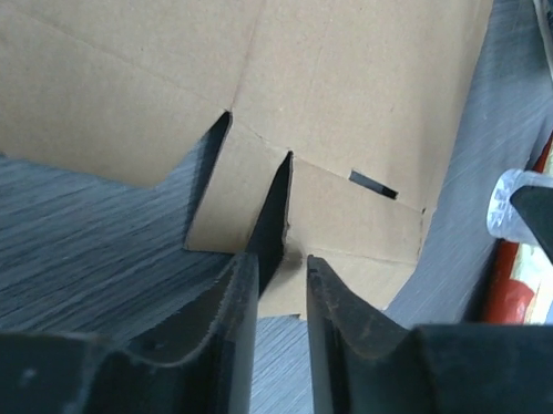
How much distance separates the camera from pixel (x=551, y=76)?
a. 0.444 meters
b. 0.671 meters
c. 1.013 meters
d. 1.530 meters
a.

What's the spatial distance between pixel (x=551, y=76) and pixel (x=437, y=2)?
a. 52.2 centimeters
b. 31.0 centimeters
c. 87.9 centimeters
b.

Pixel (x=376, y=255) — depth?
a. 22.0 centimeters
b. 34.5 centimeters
a.

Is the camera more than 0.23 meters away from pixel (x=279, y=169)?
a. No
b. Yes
a.

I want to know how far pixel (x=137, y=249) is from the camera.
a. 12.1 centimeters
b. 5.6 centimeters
a.

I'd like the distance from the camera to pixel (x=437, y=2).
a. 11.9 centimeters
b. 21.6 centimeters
b.

